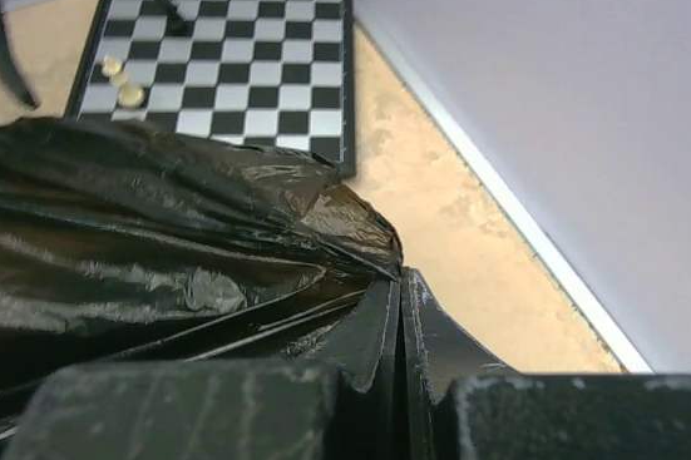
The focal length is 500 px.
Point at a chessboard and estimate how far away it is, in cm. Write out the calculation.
Position in the image: (261, 73)
Endpoints: (93, 21), (353, 77)
Size in the image = sqrt((353 - 93)**2 + (77 - 21)**2) = 266 px
True size ~ 32.4 cm
Depth = focal length * true size / size in the image = 500 * 32.4 / 266 = 60.9 cm
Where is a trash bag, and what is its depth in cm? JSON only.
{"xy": [149, 243], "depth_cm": 16.5}
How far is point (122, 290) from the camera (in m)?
0.160
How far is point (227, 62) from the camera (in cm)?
58.0
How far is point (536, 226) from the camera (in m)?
0.542
